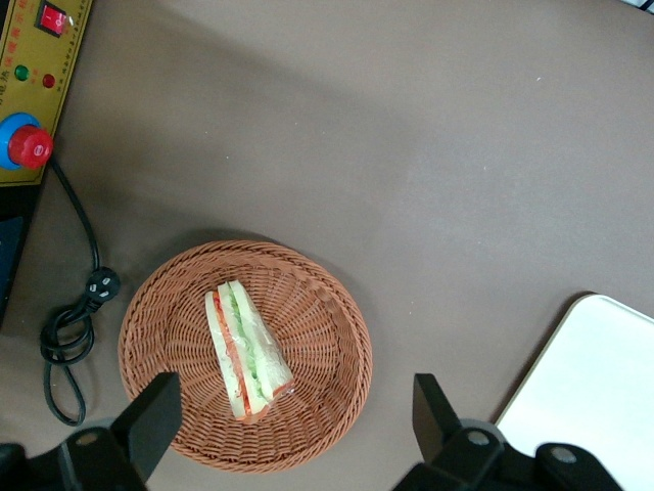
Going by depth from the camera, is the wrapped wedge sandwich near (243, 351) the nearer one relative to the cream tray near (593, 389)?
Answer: yes
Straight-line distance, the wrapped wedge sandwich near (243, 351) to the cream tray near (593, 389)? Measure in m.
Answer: 0.461
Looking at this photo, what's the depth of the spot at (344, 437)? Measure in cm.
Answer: 53.8
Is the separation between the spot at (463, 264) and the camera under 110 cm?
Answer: yes
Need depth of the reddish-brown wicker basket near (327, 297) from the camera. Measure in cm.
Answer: 45.7
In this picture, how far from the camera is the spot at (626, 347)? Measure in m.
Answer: 0.513
